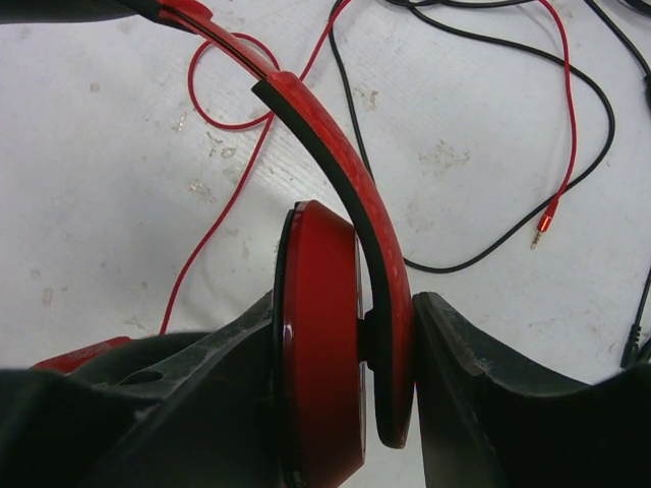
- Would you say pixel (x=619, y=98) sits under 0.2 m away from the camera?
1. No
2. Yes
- 1
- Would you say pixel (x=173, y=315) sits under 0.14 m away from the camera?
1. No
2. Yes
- 1
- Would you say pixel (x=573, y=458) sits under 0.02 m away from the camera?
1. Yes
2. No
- 2
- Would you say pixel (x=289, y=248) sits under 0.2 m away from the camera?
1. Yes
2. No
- 1
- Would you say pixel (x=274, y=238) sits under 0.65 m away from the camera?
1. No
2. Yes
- 2
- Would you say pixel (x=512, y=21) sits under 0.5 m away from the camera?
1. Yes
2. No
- 1
